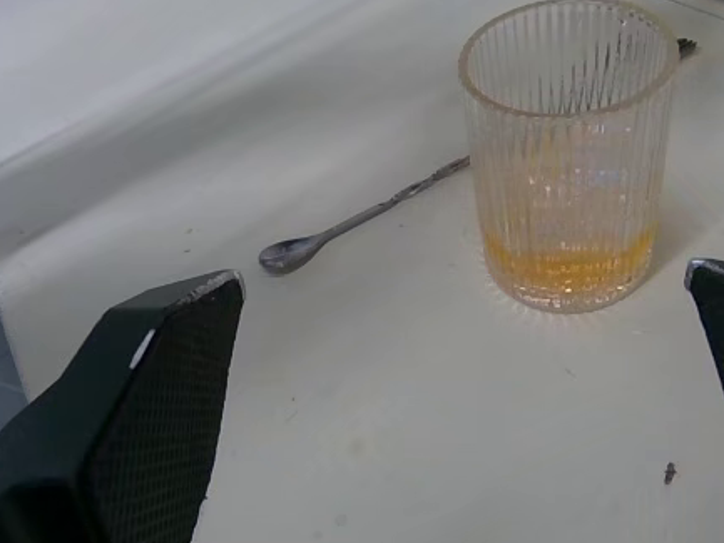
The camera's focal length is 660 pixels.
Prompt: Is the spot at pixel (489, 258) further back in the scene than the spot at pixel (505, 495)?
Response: Yes.

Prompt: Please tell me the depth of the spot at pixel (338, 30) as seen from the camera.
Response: It's 0.419 m away.

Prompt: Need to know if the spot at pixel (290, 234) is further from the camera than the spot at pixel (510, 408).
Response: Yes.

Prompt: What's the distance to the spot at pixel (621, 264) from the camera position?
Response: Close to 0.230 m.

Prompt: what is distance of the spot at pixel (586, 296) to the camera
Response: The depth is 0.240 m.

